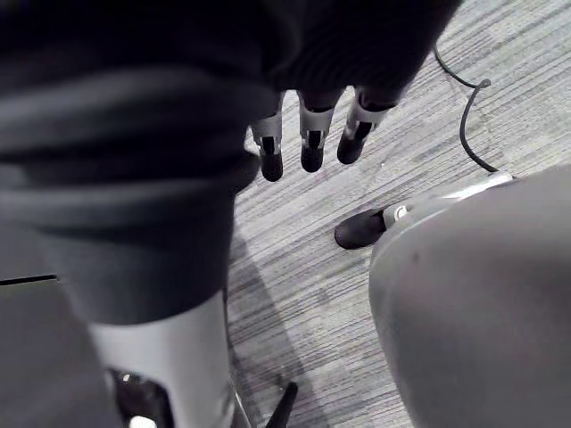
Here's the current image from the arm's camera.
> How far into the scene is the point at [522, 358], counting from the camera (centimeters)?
About 9.6 centimeters.
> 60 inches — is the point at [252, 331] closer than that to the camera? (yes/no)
Yes.
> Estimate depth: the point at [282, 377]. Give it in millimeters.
Roughly 659 millimeters from the viewpoint.
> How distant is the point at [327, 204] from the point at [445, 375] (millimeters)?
About 531 millimeters.
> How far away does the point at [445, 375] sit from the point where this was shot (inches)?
The point at [445, 375] sits about 4.8 inches away.
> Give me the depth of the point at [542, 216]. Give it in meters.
Depth: 0.110 meters.
